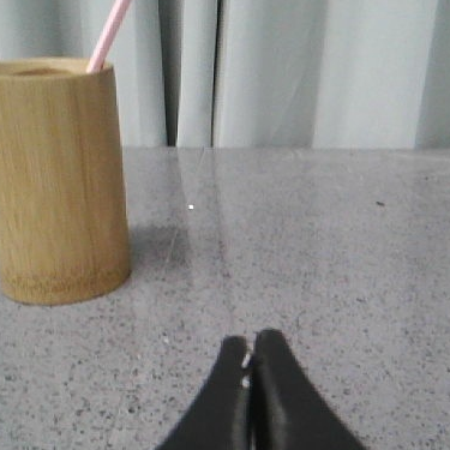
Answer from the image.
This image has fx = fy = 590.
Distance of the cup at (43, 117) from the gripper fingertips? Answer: 22.7cm.
